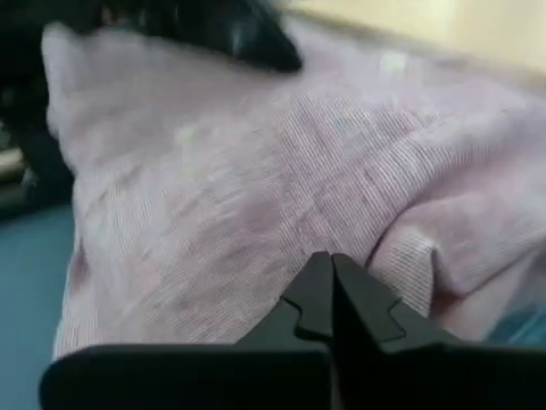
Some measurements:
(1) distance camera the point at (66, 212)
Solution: Roughly 30 centimetres.
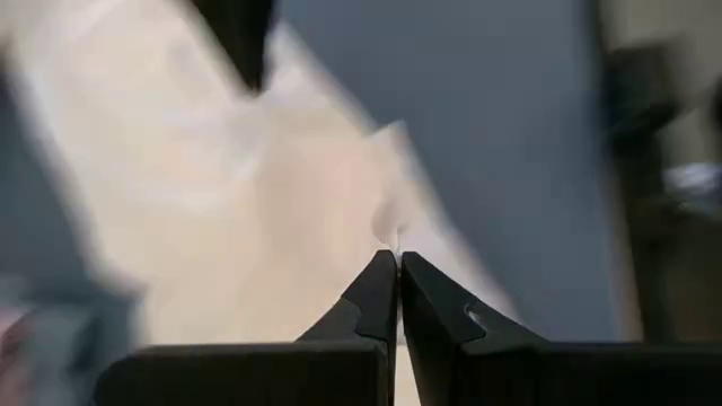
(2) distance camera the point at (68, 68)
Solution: Roughly 39 centimetres.
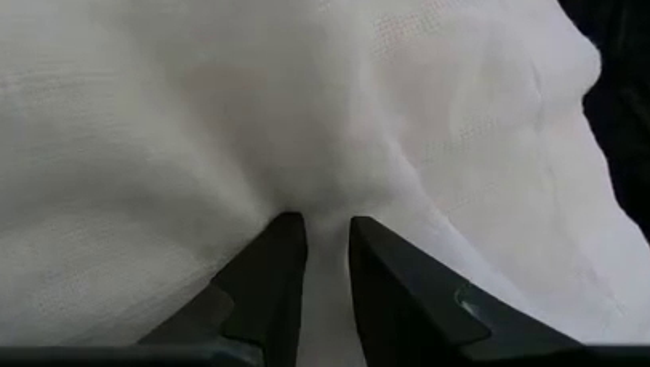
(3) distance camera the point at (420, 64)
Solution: Roughly 13 centimetres.
